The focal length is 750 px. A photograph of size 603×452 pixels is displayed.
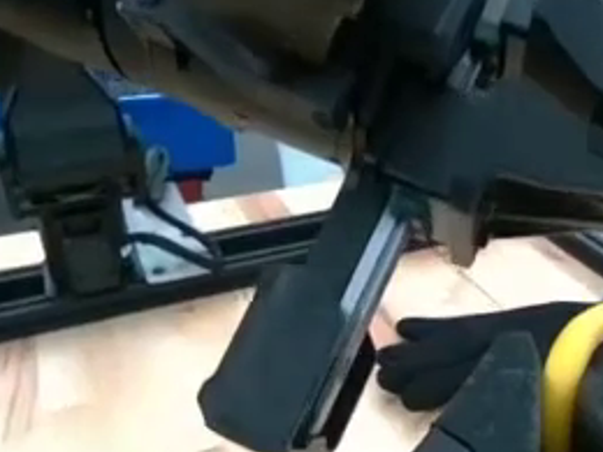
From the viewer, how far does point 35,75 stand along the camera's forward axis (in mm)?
496

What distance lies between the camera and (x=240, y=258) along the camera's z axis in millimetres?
612

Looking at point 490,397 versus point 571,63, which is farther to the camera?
point 571,63

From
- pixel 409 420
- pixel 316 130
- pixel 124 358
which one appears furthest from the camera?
pixel 124 358

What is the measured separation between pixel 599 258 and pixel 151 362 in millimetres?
343

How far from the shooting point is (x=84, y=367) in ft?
1.73

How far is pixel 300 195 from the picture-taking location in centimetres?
74.5

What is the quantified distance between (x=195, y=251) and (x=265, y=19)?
1.524ft

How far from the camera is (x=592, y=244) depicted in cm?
58.7

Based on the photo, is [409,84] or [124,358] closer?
[409,84]

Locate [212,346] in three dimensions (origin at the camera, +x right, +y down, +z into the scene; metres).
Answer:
(-0.057, 0.082, 0.535)

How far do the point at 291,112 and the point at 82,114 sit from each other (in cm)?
37.4

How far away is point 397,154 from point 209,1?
0.156ft

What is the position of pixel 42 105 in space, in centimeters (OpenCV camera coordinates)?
(-15.2, -7.3, 50.4)

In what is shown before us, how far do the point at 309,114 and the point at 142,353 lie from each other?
0.40 m

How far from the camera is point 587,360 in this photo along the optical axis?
89 mm

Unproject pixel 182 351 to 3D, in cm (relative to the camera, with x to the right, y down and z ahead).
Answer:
(-7.6, 8.4, 53.3)

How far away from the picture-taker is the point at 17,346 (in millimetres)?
555

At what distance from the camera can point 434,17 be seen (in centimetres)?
15.3

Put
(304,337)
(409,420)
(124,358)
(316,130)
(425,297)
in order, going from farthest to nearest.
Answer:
(425,297)
(124,358)
(409,420)
(316,130)
(304,337)

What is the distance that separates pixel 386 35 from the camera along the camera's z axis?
0.15 m

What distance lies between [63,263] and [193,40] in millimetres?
425

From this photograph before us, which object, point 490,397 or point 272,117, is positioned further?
point 272,117
